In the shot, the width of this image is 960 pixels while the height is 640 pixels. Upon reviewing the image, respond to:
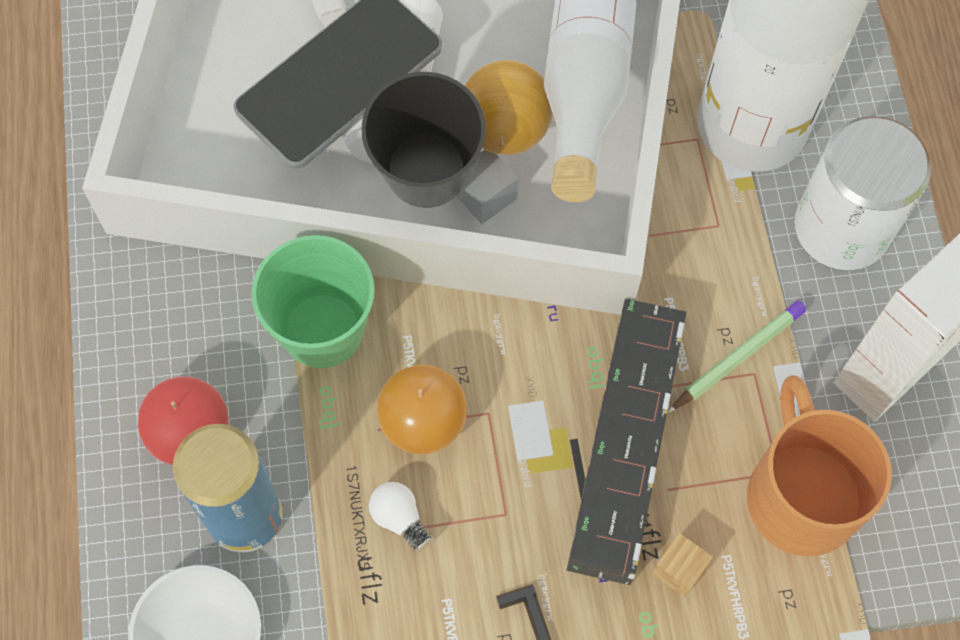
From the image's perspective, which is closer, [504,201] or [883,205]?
[883,205]

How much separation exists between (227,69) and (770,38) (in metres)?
0.43

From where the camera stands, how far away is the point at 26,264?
1.77 m

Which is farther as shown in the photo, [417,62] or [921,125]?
[921,125]

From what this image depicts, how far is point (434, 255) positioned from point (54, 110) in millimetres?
978

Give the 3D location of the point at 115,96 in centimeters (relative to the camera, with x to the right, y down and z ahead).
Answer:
(-26.5, -16.3, 106.7)

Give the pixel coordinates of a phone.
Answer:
(335,78)

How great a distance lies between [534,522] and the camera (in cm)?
102.8

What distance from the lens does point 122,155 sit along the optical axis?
107.6cm

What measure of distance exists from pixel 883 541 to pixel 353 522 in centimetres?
37.2

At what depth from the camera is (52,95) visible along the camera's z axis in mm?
1861

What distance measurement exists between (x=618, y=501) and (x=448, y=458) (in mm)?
129

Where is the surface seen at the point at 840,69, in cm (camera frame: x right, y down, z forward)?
(28.8, -20.0, 117.1)

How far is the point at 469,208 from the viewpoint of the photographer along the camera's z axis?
1111 mm

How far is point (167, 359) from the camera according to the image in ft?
3.52

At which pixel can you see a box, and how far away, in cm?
(907, 336), 93.9 cm

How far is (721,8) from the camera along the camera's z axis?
119.1 cm

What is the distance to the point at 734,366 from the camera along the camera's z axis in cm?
106.5

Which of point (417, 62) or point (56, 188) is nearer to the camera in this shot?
point (417, 62)
